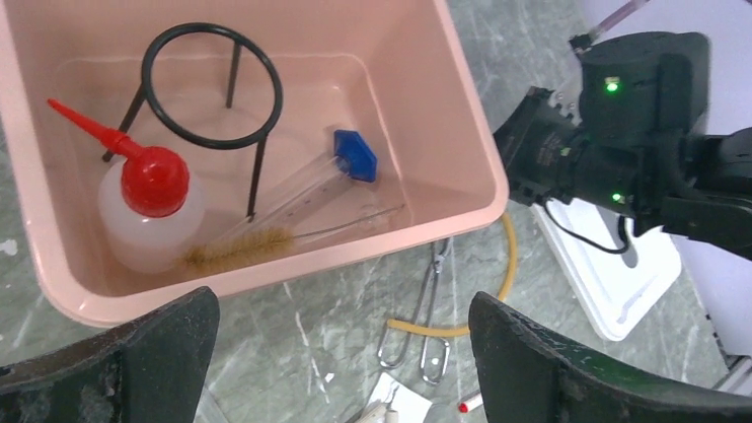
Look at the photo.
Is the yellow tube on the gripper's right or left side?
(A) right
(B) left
A

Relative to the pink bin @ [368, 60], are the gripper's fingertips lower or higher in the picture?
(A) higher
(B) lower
B

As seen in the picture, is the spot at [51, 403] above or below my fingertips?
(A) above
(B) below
B

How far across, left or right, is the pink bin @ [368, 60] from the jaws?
right 1.1 centimeters

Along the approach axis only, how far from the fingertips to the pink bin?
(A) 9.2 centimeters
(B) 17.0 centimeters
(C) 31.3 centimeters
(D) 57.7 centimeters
C

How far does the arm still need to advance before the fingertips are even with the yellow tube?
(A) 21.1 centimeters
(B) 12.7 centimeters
B

